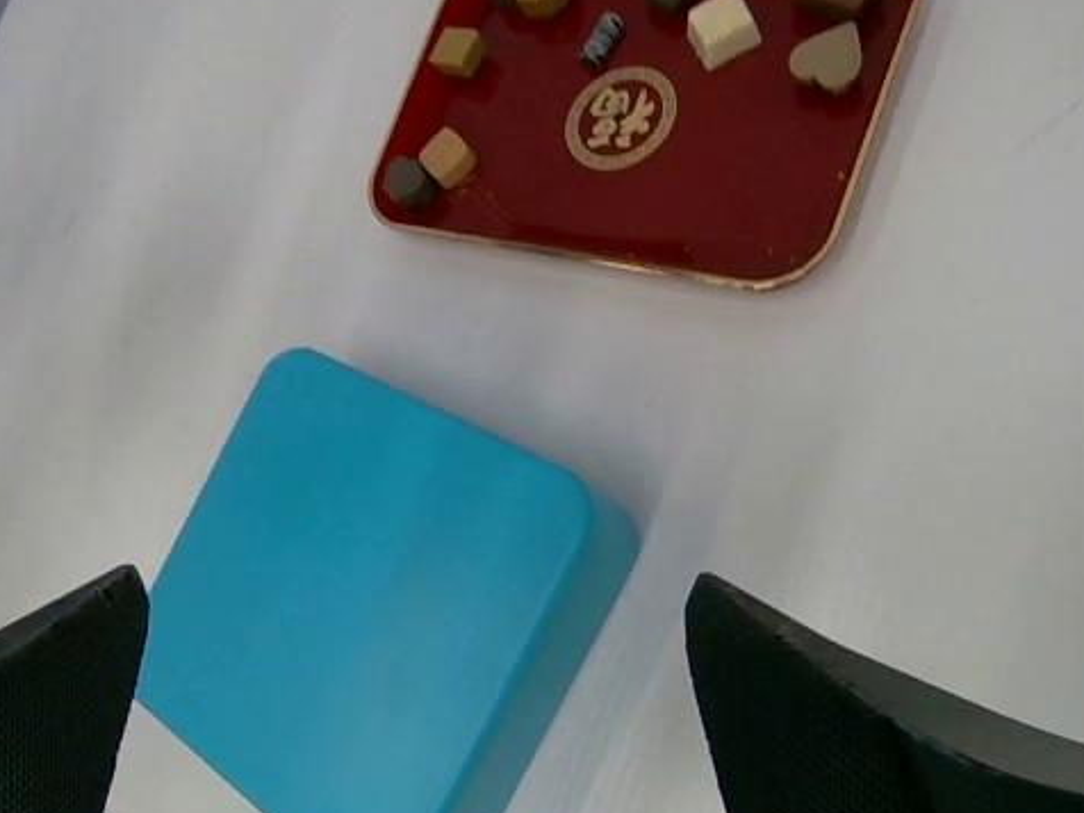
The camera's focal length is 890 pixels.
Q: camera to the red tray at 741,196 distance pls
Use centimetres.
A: 39
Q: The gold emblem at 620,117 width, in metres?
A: 0.05
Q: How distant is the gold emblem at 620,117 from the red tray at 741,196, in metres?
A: 0.08
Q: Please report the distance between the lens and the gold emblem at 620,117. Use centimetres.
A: 43
